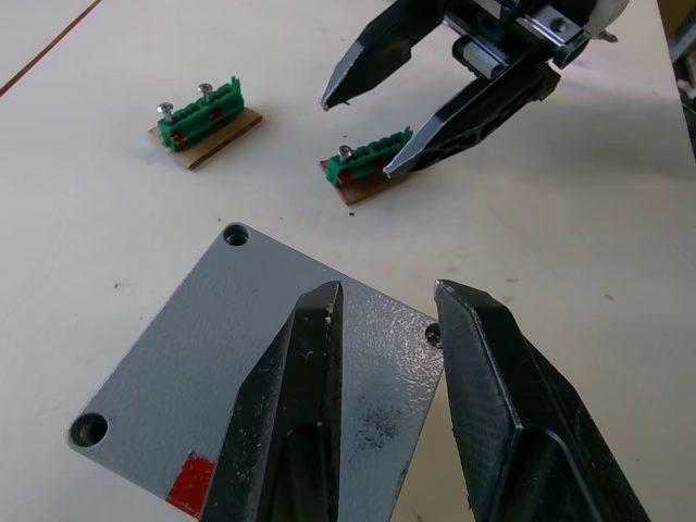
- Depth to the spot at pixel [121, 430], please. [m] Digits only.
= 0.100
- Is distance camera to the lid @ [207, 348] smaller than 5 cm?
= no
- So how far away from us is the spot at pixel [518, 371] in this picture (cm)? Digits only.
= 6.5
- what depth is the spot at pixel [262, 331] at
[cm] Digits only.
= 11.7
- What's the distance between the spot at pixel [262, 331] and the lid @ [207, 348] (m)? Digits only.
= 0.015
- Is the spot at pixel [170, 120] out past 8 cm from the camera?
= yes
